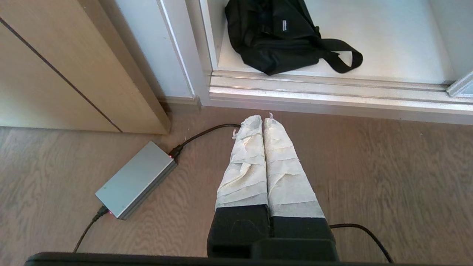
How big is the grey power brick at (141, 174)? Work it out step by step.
Physical size ~ 21.7 cm
Edges: (107, 209), (164, 152)
Size in the image = sqrt((164 - 107)**2 + (209 - 152)**2) = 81 px
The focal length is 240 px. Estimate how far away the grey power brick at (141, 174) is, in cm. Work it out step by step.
Depth = focal length * physical size / size in the image = 240 * 21.7 / 81 = 64.3 cm
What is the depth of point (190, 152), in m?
0.77
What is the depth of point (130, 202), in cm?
65.9
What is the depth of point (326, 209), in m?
0.69
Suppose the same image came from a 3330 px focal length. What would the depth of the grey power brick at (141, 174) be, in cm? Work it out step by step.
Depth = focal length * physical size / size in the image = 3330 * 21.7 / 81 = 892.1 cm
